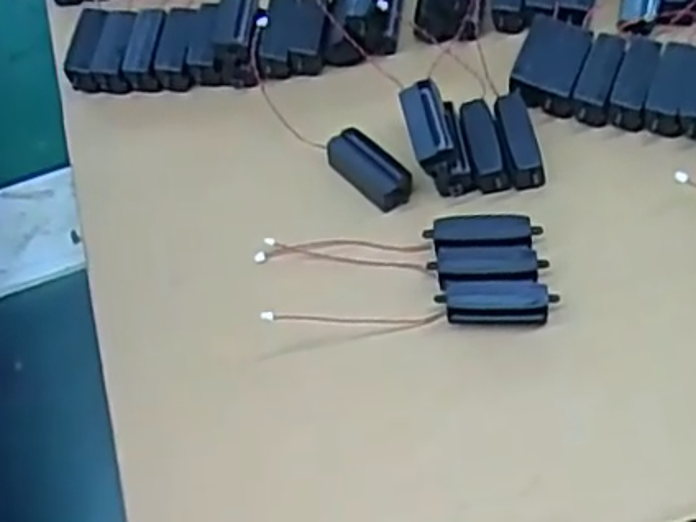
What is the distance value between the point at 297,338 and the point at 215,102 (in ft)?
0.30

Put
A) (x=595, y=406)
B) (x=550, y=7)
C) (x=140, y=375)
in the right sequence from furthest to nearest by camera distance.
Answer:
1. (x=550, y=7)
2. (x=140, y=375)
3. (x=595, y=406)

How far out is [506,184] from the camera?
0.27 meters

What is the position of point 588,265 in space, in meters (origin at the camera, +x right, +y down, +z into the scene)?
(0.066, 0.001, 0.260)

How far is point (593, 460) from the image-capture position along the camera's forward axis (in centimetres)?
23.7

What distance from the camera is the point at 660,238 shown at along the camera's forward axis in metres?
0.26

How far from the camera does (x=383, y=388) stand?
0.25 meters

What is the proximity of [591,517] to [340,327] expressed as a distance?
0.08 metres

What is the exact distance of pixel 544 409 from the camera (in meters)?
0.24

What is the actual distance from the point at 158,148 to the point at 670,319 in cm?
16.4

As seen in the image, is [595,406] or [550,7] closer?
[595,406]

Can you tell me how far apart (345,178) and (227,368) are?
0.221 feet

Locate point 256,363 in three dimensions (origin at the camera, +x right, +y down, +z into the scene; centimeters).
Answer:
(-2.5, 2.8, 26.3)

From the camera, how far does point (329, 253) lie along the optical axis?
0.907 feet

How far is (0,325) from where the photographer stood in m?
0.30

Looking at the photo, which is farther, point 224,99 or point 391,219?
point 224,99

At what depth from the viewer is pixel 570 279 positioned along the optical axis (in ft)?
0.85

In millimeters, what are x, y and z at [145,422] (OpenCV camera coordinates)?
(-55, 44, 260)

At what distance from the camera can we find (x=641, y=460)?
0.24 m

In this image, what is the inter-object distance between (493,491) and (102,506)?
0.356 ft

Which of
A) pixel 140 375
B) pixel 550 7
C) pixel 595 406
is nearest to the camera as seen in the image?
pixel 595 406

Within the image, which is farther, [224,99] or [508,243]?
[224,99]

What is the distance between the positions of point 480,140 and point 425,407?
0.265ft
